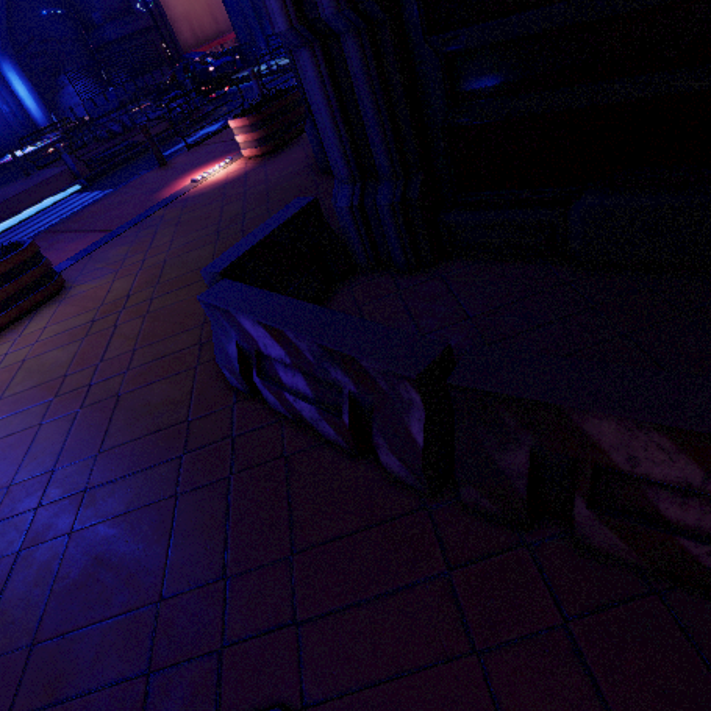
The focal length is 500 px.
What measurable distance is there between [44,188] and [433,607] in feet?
68.4

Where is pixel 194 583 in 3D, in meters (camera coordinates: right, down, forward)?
(-1.01, 1.45, 3.05)

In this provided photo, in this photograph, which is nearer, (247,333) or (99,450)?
(247,333)

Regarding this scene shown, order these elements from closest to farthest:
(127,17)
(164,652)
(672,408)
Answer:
(672,408) → (164,652) → (127,17)

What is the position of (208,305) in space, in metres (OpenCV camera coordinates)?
(-1.20, -0.38, 4.23)

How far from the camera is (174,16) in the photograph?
143 ft

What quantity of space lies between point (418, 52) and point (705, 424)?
3925 millimetres

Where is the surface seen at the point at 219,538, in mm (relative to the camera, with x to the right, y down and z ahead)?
(-913, 1244, 3288)

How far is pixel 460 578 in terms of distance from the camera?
2524mm

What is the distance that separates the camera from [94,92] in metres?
37.8

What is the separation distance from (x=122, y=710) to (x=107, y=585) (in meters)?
0.92

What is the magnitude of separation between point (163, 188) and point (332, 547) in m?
11.6

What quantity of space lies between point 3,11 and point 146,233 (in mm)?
38648

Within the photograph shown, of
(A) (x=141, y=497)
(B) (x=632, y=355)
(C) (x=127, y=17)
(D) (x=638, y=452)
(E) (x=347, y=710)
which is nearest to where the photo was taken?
(D) (x=638, y=452)

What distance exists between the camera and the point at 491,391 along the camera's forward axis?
91.6 inches

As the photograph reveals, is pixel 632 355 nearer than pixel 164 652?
No

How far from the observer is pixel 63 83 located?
3996 centimetres

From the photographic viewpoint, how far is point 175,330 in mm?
6080

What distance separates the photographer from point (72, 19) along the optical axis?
4010 cm

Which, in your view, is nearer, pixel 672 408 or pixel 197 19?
pixel 672 408

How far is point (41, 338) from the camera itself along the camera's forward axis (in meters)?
7.28

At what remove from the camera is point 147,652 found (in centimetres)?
277

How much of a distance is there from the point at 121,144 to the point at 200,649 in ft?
71.1
